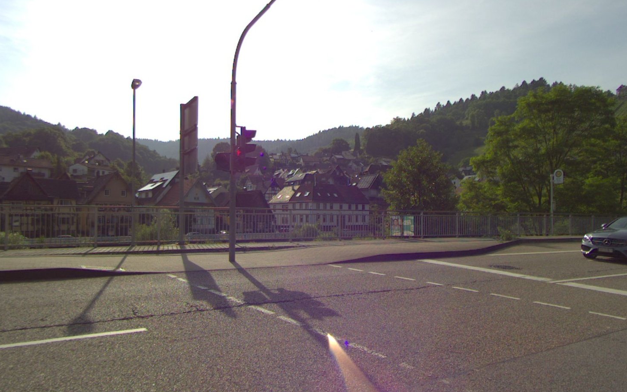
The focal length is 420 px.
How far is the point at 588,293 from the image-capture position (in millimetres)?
7832

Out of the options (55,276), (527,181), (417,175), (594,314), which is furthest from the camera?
(527,181)

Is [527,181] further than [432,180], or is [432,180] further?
[527,181]

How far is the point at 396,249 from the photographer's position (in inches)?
504

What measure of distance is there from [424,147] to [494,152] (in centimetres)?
815

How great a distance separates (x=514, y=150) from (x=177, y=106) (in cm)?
2974

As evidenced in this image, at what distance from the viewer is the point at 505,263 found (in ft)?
38.5

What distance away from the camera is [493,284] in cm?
839

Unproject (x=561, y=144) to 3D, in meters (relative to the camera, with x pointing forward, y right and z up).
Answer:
(28.91, 16.10, 3.21)

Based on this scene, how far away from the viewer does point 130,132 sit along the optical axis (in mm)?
13063

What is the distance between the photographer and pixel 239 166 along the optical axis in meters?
10.7

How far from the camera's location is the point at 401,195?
2640 cm

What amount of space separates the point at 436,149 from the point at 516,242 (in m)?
9.70

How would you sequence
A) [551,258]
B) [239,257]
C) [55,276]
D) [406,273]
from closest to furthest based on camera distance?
[55,276]
[406,273]
[239,257]
[551,258]

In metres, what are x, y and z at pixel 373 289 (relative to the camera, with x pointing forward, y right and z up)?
(7.58, 1.06, -1.59)

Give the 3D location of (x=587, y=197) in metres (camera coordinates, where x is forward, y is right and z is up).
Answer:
(28.17, 17.28, -0.09)

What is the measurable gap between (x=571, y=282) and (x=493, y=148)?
25724 millimetres

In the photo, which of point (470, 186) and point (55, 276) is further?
point (470, 186)

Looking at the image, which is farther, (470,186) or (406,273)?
(470,186)

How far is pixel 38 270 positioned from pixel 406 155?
23.1 meters

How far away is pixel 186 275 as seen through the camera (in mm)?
8368

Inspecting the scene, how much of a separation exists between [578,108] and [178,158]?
2536 cm

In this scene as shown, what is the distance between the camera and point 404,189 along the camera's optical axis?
26.7 meters
